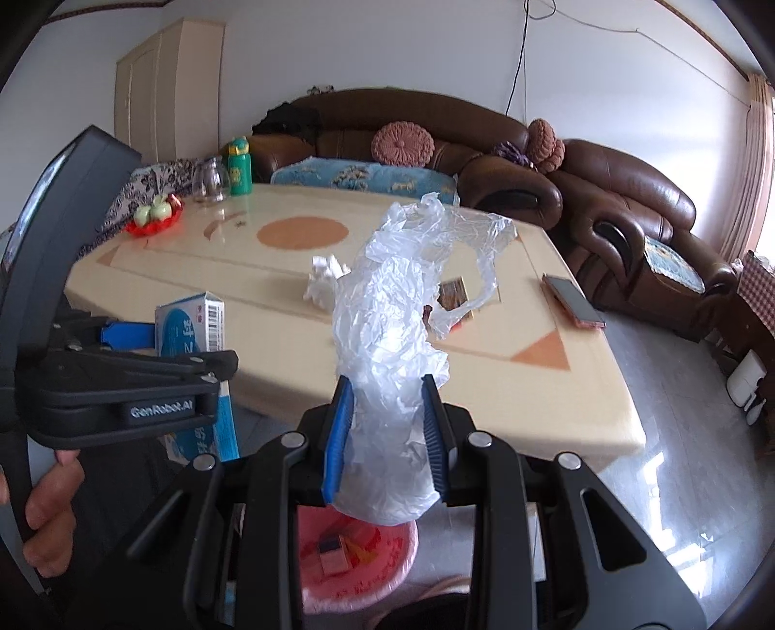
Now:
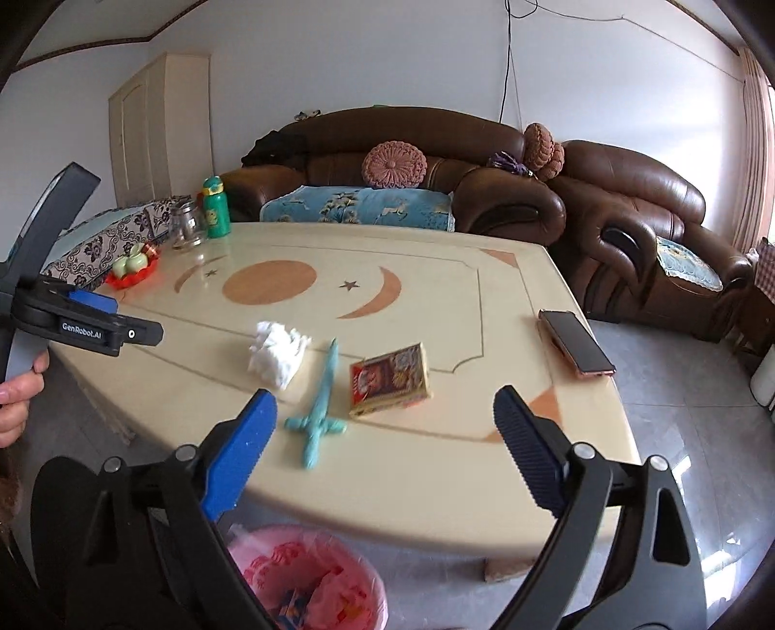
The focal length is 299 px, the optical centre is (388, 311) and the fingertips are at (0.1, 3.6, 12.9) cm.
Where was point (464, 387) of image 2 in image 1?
[489, 322]
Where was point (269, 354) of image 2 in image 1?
[328, 284]
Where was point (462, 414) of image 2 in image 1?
[491, 340]
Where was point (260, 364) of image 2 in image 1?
[317, 293]
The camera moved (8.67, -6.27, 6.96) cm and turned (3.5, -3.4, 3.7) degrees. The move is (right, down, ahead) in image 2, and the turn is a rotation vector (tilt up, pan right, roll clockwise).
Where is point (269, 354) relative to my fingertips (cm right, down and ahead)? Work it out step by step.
Match in image 1: (328, 284)
Lens distortion: too large to triangulate
Estimated depth: about 32.6 cm
Right of the camera: about -13.8 cm
Down from the camera: about 5.1 cm
Offset = (right, down, depth) - fingertips = (-13.8, 5.1, 32.6) - (0.1, 3.6, 12.9) = (-13.9, 1.5, 19.7) cm
Would closing now pinch that exact spot? no
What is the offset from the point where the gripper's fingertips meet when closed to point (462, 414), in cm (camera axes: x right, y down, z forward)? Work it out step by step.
Match in image 1: (491, 340)
Lens distortion: too large to triangulate
Estimated depth: about 32.1 cm
Right of the camera: about 8.5 cm
Down from the camera: about 11.8 cm
Offset = (right, down, depth) - fingertips = (8.5, 11.8, 32.1) - (0.1, 3.6, 12.9) = (8.4, 8.2, 19.2) cm
Would closing now pinch that exact spot? no
